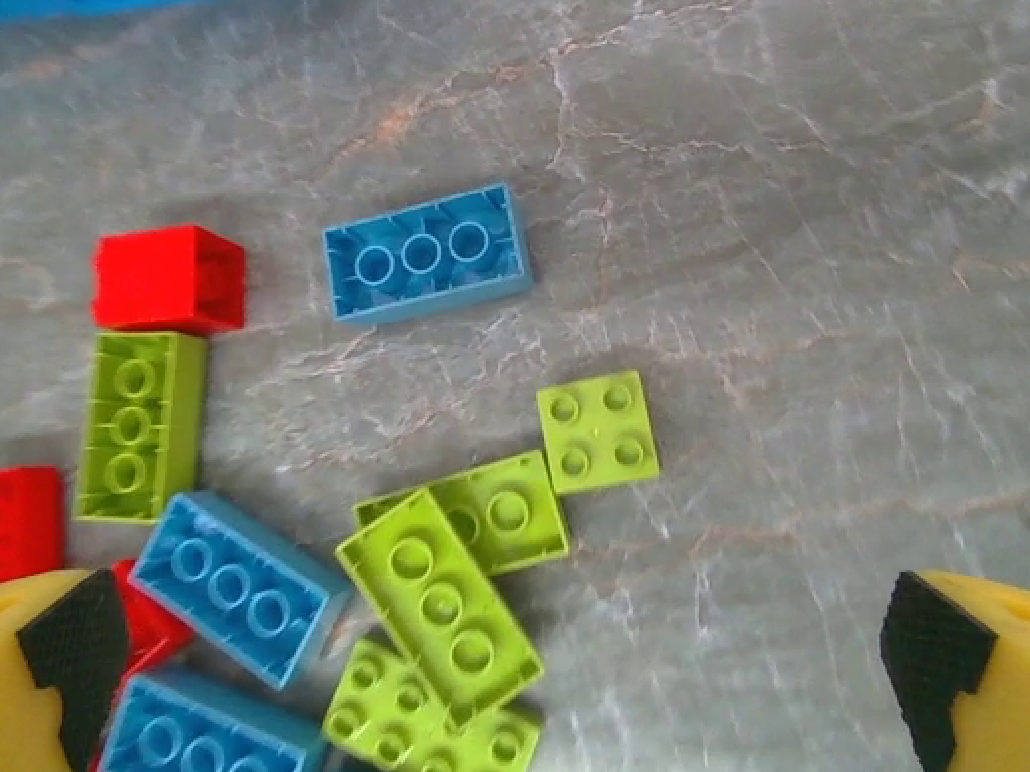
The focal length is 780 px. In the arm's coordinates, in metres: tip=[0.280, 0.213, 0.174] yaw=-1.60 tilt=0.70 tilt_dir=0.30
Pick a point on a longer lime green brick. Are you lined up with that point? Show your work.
Longer lime green brick: at (141, 455)
Going straight down, the gripper lands at: (635, 524)
Error right in the picture ≈ -0.164 m
Error up in the picture ≈ 0.021 m
Picture right, in the arm's axes = (cos(yaw), sin(yaw)) = (cos(-1.60), sin(-1.60)) = (-0.029, -1.000)
Picture up, in the arm's axes = (-sin(yaw), cos(yaw)) = (1.000, -0.029)
Move = error right * picture right + error up * picture up = -0.164 * (-0.029, -1.000) + 0.021 * (1.000, -0.029) = (0.026, 0.163) m
Goal = tip + move = (0.280, 0.213) + (0.026, 0.163) = (0.306, 0.376) m
Distance to move = sqrt(0.026^2 + 0.163^2) = 0.165 m
Lined up (within 0.02 m)? 0.165 >= 0.02, so no
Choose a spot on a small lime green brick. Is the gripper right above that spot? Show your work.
Small lime green brick: at (384, 717)
Going straight down, the gripper lands at: (635, 524)
Error right in the picture ≈ -0.078 m
Error up in the picture ≈ -0.058 m
Picture right, in the arm's axes = (cos(yaw), sin(yaw)) = (cos(-1.60), sin(-1.60)) = (-0.029, -1.000)
Picture up, in the arm's axes = (-sin(yaw), cos(yaw)) = (1.000, -0.029)
Move = error right * picture right + error up * picture up = -0.078 * (-0.029, -1.000) + (-0.058) * (1.000, -0.029) = (-0.056, 0.080) m
Goal = tip + move = (0.280, 0.213) + (-0.056, 0.080) = (0.224, 0.293) m
Distance to move = sqrt((-0.056)^2 + 0.080^2) = 0.098 m
Lined up (within 0.02 m)? 0.098 >= 0.02, so no
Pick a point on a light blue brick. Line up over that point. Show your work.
Light blue brick: at (257, 598)
Going straight down, the gripper lands at: (635, 524)
Error right in the picture ≈ -0.115 m
Error up in the picture ≈ -0.022 m
Picture right, in the arm's axes = (cos(yaw), sin(yaw)) = (cos(-1.60), sin(-1.60)) = (-0.029, -1.000)
Picture up, in the arm's axes = (-sin(yaw), cos(yaw)) = (1.000, -0.029)
Move = error right * picture right + error up * picture up = -0.115 * (-0.029, -1.000) + (-0.022) * (1.000, -0.029) = (-0.019, 0.116) m
Goal = tip + move = (0.280, 0.213) + (-0.019, 0.116) = (0.261, 0.329) m
Distance to move = sqrt((-0.019)^2 + 0.116^2) = 0.118 m
Lined up already (within 0.02 m)? 0.118 >= 0.02, so no
